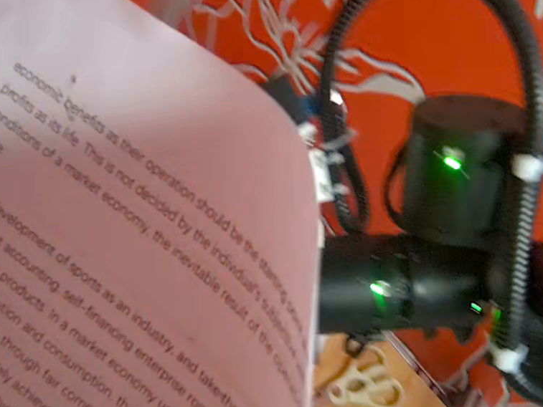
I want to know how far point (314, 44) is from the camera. About 69.7 cm.
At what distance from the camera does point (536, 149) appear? About 21.5 cm.
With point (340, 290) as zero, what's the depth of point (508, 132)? About -4.0 cm.
